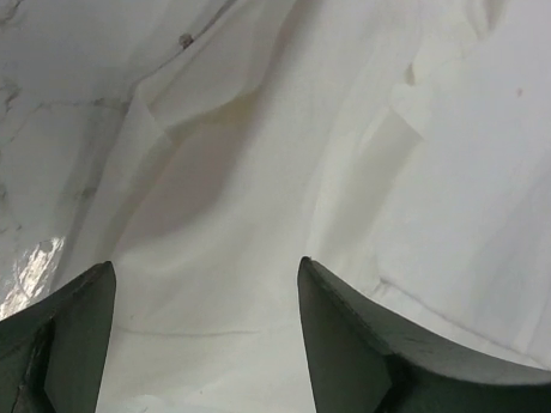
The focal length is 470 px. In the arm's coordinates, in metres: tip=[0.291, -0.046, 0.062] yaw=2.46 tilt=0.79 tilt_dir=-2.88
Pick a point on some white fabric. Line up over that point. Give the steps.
White fabric: at (365, 156)
Where the gripper would land: (149, 238)
Gap right in the image ≈ 0.126 m
Gap up in the image ≈ 0.022 m
Image right, in the arm's axes = (cos(yaw), sin(yaw)) = (cos(2.46), sin(2.46)) = (-0.777, 0.630)
Image up, in the arm's axes = (-sin(yaw), cos(yaw)) = (-0.630, -0.777)
Move = gap right × image right + gap up × image up = 0.126 × (-0.777, 0.630) + 0.022 × (-0.630, -0.777) = (-0.112, 0.062) m
Target = tip + move = (0.291, -0.046) + (-0.112, 0.062) = (0.179, 0.016) m
Length of the move = √((-0.112)² + 0.062²) = 0.128 m
Lined up to begin with (within 0.02 m)? 0.128 ≥ 0.02, so no
